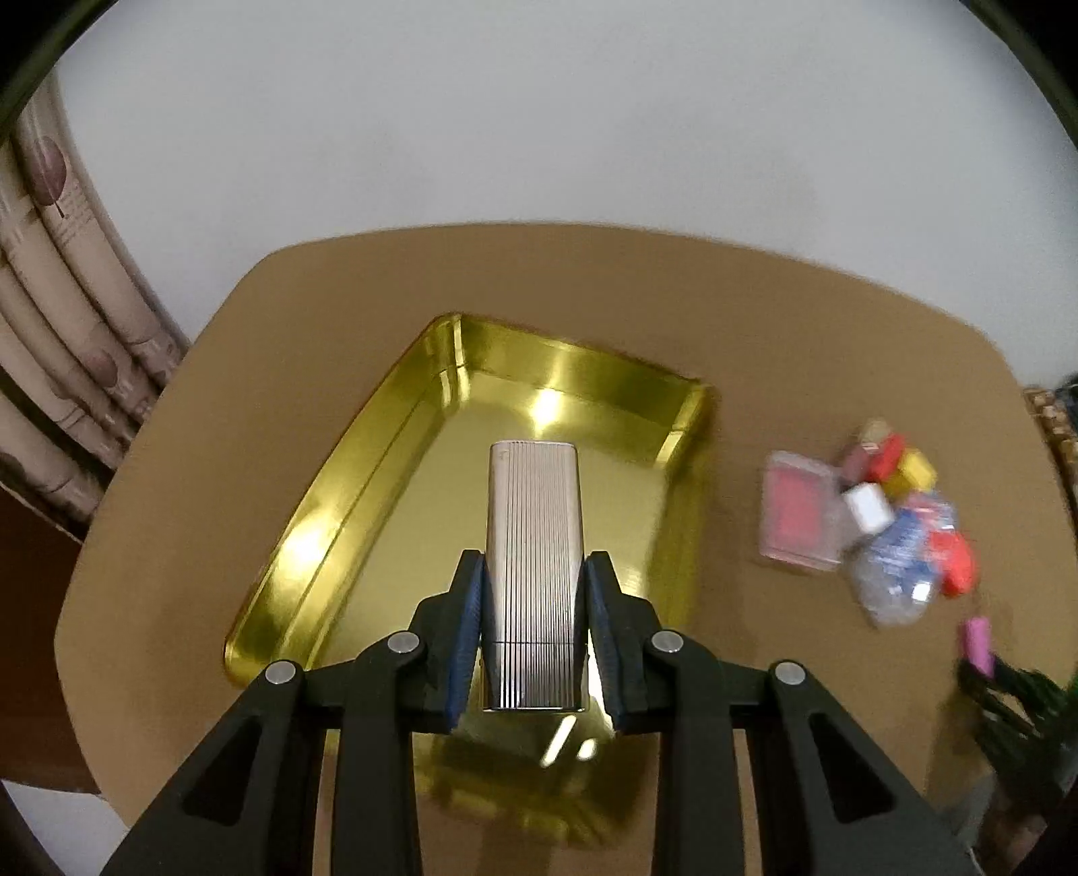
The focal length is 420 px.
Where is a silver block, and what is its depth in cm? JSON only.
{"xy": [533, 604], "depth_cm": 10.5}
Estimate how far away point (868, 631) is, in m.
0.160
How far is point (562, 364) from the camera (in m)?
0.233
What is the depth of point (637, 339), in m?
0.281
